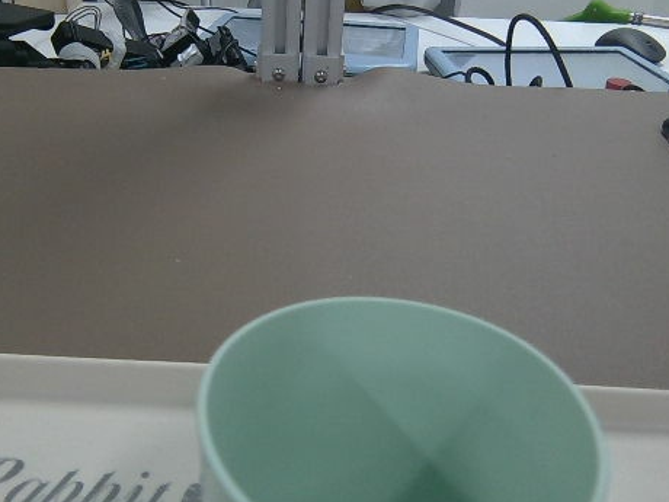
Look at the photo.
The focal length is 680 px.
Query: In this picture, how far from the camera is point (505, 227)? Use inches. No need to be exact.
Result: 15 in.
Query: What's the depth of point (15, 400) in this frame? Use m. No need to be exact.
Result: 0.24 m.
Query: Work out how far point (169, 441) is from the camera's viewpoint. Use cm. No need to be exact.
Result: 23 cm.
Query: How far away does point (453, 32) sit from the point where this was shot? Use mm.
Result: 1094 mm.
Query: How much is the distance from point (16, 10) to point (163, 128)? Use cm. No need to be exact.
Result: 29 cm.
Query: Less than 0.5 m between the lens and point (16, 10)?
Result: Nope.
